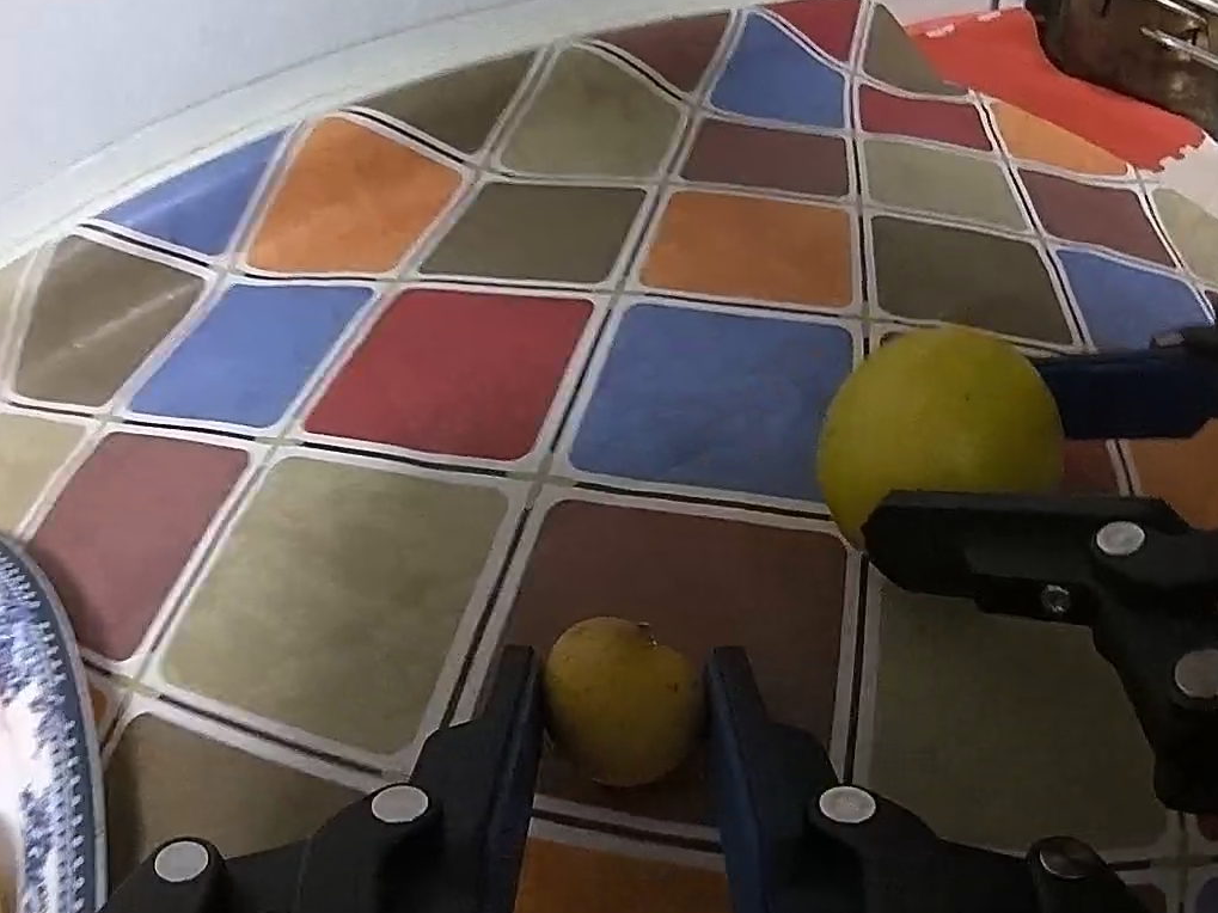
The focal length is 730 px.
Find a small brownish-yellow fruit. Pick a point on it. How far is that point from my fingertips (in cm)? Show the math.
Where the fingertips would meet: at (620, 673), depth ~ 13.1 cm
Small brownish-yellow fruit: at (626, 702), depth ~ 10.9 cm
Ahead = object depth - fingertip depth = 10.9 - 13.1 = -2.2 cm
Right of the fingertips ~ 0.1 cm
Down from the fingertips ~ -0.1 cm
Straight-line distance = sqrt(ahead**2 + right**2 + down**2) = sqrt((-2.2)**2 + 0.1**2 + (-0.1)**2) = 2.2 cm
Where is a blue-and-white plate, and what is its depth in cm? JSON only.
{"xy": [35, 728], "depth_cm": 11.7}
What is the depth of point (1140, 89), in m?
0.367
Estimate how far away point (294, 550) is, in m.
0.161
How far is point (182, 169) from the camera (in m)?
0.223
